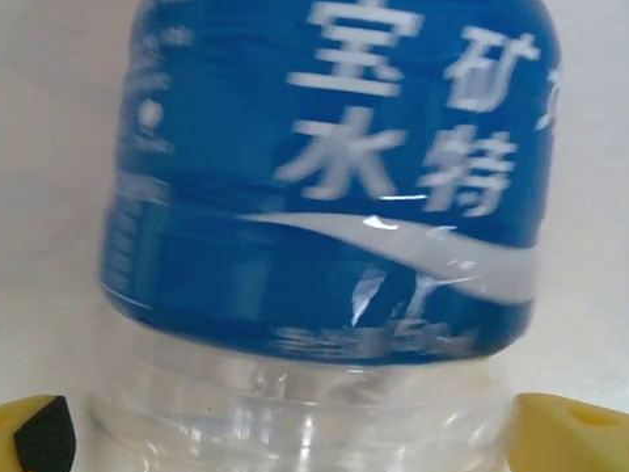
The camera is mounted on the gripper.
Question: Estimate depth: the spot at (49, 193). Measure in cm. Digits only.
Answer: 11.2

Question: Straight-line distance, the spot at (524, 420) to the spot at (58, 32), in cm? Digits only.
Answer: 12.1

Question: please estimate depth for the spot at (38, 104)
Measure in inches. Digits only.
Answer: 4.3

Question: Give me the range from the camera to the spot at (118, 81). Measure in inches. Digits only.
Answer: 4.3

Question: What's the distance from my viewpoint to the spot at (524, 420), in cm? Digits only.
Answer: 9.0

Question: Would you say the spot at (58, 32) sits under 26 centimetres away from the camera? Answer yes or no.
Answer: yes

